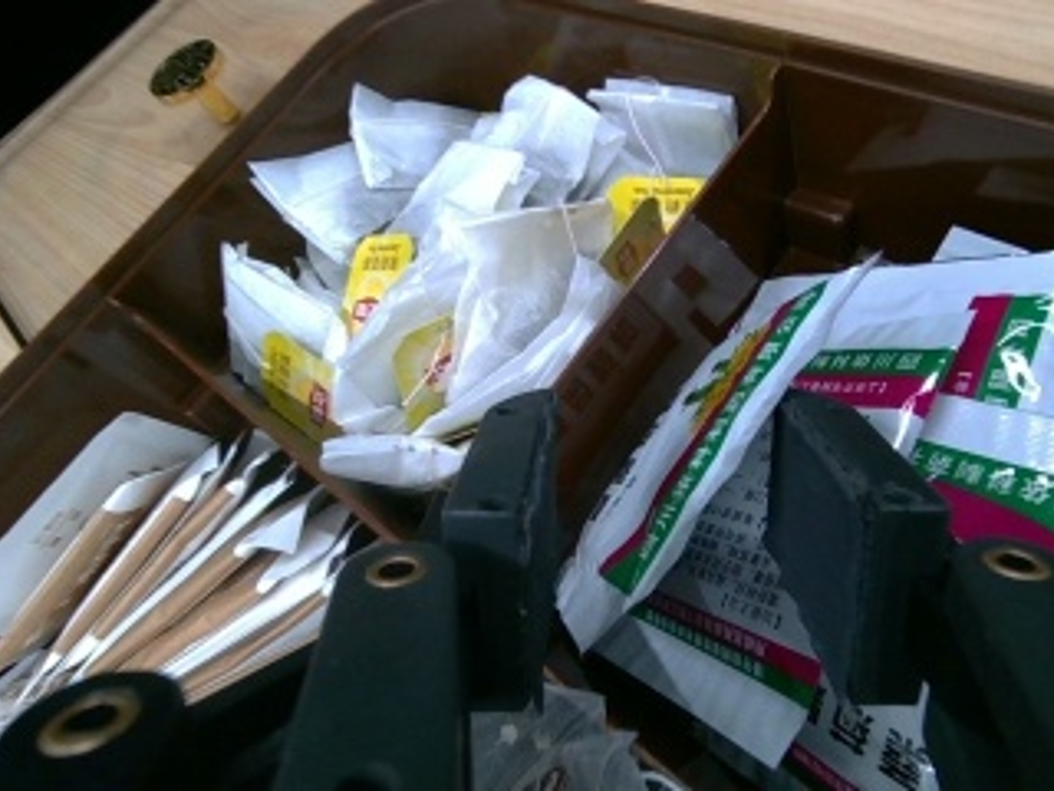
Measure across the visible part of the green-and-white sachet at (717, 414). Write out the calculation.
Actual size ≈ 9.6 cm
Edges: (571, 630), (810, 279)
Size in pixels = √((810 - 571)² + (630 - 279)²) = 425 px
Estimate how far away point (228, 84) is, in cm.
31.9
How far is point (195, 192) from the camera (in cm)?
19.0
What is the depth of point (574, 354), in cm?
13.9
